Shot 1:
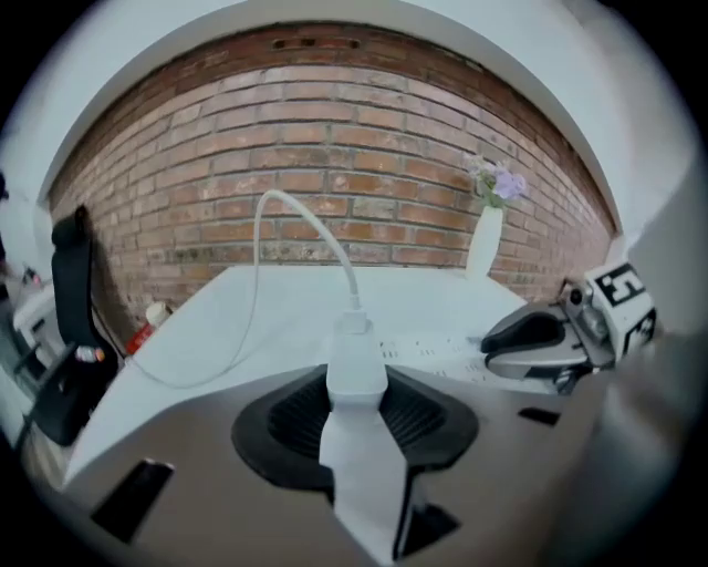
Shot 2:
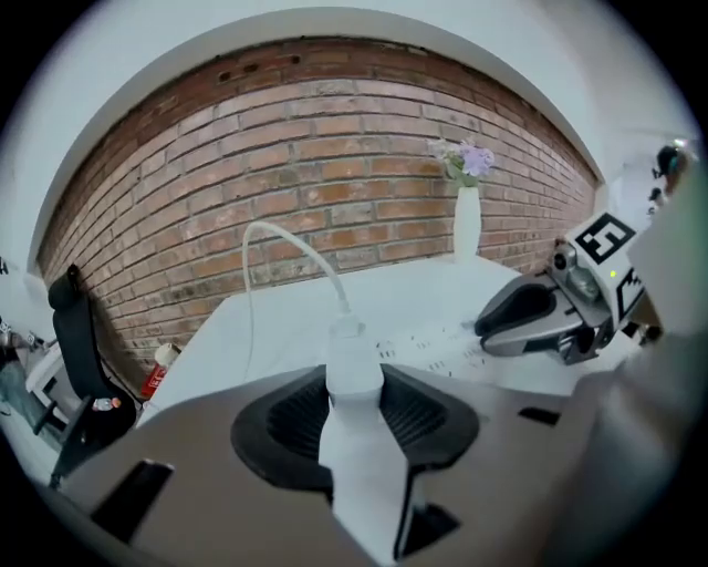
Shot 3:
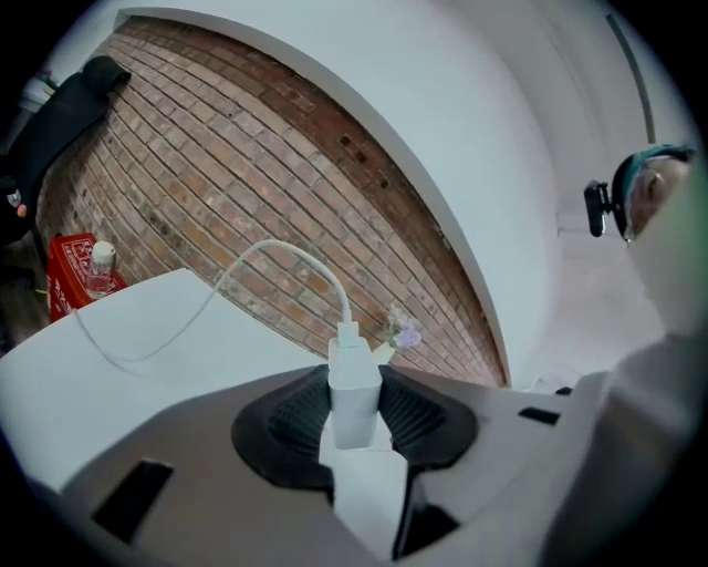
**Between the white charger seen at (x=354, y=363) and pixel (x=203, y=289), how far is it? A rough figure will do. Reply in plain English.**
It's about 54 cm.

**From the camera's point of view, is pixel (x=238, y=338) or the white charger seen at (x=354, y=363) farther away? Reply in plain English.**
Pixel (x=238, y=338) is more distant.

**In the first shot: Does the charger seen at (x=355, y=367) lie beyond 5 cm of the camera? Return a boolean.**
true

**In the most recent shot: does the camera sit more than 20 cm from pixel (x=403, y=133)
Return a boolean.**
true

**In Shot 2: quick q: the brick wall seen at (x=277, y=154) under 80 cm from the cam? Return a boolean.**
true

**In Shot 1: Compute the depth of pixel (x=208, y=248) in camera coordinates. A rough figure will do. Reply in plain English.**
Maybe 40 cm.

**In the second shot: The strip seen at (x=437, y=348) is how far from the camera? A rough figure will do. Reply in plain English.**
17 cm, roughly.

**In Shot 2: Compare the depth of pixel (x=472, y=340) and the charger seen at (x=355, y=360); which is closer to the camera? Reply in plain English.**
That's the charger seen at (x=355, y=360).

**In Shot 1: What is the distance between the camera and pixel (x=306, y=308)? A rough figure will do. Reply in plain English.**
28 cm or so.

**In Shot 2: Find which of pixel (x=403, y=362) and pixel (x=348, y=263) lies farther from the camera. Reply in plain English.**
Probably pixel (x=348, y=263).

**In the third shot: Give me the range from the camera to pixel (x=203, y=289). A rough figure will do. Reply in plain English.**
It's 40 cm away.

